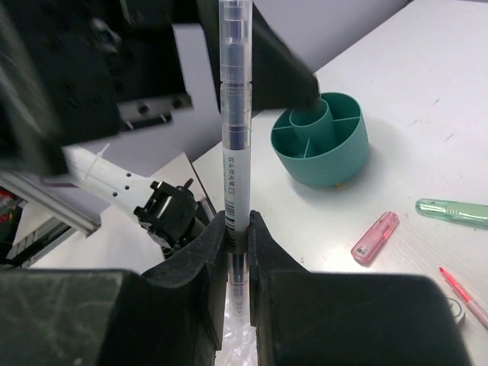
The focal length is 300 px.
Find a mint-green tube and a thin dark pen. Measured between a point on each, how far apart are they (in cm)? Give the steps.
Mint-green tube: at (454, 211), depth ≈ 37.8 cm
Thin dark pen: at (235, 145), depth ≈ 10.3 cm
Gap in the image plane ≈ 27.0 cm
Depth gap = 37.8 - 10.3 = 27.5 cm
Total distance = sqrt(gap in the image plane^2 + depth gap^2) = sqrt(27.0^2 + 27.5^2) = 38.5 cm
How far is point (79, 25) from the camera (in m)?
0.14
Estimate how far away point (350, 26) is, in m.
0.76
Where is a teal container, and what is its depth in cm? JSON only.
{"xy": [320, 137], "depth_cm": 45.8}
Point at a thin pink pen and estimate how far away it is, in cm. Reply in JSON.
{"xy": [465, 297], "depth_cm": 32.5}
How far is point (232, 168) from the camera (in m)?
0.11
